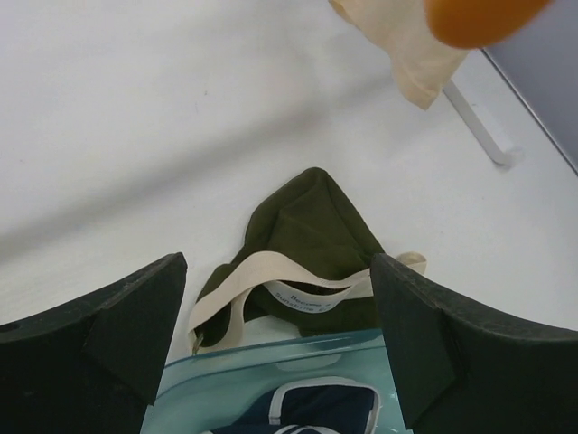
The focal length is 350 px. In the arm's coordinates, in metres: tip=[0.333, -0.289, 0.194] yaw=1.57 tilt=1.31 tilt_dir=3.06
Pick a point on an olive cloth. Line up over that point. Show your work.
Olive cloth: at (300, 268)
Going straight down, the gripper lands at: (236, 308)
Error right in the image: about 0.049 m
Error up in the image: about 0.033 m
Image right, in the arm's axes = (cos(yaw), sin(yaw)) = (cos(1.57), sin(1.57)) = (0.001, 1.000)
Image up, in the arm's axes = (-sin(yaw), cos(yaw)) = (-1.000, 0.001)
Move = error right * image right + error up * image up = 0.049 * (0.001, 1.000) + 0.033 * (-1.000, 0.001) = (-0.033, 0.049) m
Target = tip + move = (0.333, -0.289) + (-0.033, 0.049) = (0.300, -0.240) m
Distance to move = sqrt((-0.033)^2 + 0.049^2) = 0.059 m
Lined up already (within 0.02 m)? 0.059 >= 0.02, so no
